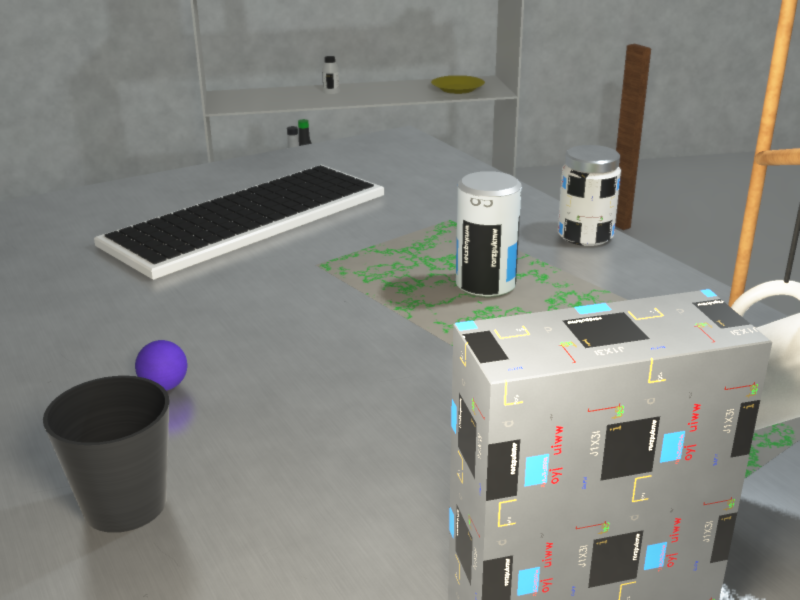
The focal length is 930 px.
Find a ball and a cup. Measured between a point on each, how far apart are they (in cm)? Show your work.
Ball: at (162, 363), depth ≈ 81.8 cm
Cup: at (117, 467), depth ≈ 64.3 cm
Difference in the image plane ≈ 6.1 cm
Depth difference = 81.8 - 64.3 = 17.5 cm
Straight-line distance = √(difference in the image plane² + depth difference²) = √(6.1² + 17.5²) = 18.5 cm
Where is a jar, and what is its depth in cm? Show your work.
Pixel: (589, 195)
Opposite edges: (584, 245), (593, 145)
Size in the image = √((593 - 584)² + (245 - 145)²) = 100 px
Real size ≈ 11.9 cm
Distance = focal length × real size / size in the image = 930 × 11.9 / 100 = 110.7 cm
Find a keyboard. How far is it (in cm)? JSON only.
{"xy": [235, 220], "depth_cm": 115.0}
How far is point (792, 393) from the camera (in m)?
0.645
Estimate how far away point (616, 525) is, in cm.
52.6
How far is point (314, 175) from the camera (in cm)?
128.8
